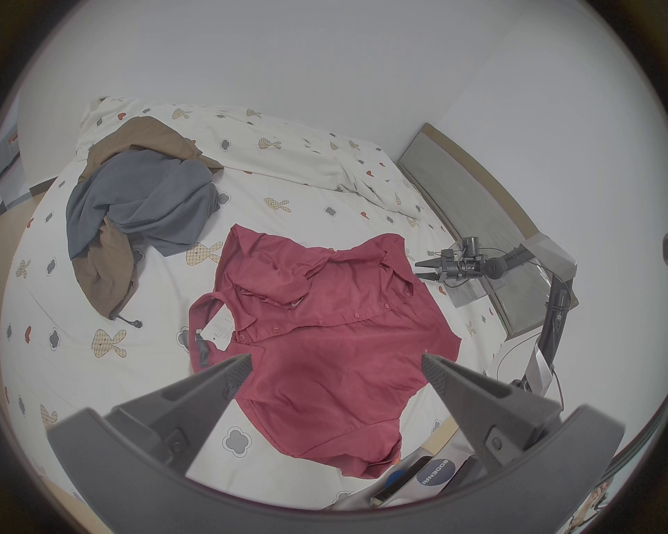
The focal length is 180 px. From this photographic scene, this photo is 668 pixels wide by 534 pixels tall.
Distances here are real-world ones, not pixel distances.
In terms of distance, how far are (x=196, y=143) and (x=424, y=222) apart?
3.546 feet

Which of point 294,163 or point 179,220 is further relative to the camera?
point 294,163

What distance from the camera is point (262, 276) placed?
308 mm

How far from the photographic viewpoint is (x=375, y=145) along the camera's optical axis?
1047mm

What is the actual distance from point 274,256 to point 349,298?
7.35 inches

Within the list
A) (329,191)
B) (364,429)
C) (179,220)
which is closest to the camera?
(364,429)

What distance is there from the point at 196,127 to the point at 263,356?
0.81 meters

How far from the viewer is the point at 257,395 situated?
232 millimetres

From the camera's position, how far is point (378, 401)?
11.19 inches

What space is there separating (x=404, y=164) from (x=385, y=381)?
1.48 m

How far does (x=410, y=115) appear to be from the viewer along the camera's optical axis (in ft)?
3.15

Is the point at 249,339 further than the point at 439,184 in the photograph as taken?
No

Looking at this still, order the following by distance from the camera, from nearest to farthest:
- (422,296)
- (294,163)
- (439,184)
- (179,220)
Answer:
1. (179,220)
2. (422,296)
3. (294,163)
4. (439,184)

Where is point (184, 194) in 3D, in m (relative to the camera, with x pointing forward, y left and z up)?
(0.268, 0.285, 0.140)

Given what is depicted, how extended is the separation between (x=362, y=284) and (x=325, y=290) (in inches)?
3.89

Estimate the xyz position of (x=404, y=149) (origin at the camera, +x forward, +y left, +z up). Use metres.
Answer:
(1.216, -0.555, 0.941)

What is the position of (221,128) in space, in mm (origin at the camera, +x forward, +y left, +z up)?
(494, 417, 516)

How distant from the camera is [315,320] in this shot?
35.1 cm

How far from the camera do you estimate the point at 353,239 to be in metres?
0.55

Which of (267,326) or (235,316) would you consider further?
(267,326)

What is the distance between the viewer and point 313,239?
48.1 cm

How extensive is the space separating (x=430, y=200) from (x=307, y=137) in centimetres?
87.8

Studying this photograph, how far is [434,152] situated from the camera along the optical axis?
101.7 cm
